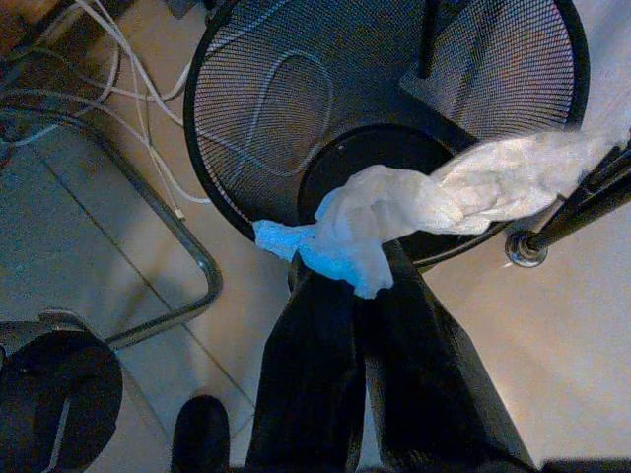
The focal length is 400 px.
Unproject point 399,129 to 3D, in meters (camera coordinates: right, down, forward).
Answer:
(0.102, -0.124, 0.474)

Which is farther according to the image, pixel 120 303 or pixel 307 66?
pixel 120 303

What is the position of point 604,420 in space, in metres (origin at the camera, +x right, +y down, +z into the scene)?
(0.306, 0.198, 0.415)

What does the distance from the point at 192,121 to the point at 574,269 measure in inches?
17.80

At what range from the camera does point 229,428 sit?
20.18 inches

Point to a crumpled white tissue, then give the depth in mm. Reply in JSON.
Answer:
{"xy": [394, 212], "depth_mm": 76}

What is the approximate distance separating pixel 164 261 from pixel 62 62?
1.339ft

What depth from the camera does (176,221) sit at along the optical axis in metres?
0.573

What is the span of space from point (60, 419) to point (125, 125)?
0.516m

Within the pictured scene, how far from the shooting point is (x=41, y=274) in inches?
23.73

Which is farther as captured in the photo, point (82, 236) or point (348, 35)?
point (82, 236)

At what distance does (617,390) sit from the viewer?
1.374 feet

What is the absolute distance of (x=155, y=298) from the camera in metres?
0.558

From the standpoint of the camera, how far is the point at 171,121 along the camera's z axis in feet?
2.004

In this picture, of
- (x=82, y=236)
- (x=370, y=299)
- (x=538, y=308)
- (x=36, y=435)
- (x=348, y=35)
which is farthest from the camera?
(x=82, y=236)

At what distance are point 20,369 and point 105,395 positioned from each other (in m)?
0.058

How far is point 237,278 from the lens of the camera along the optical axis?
541 millimetres

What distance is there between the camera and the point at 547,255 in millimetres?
477
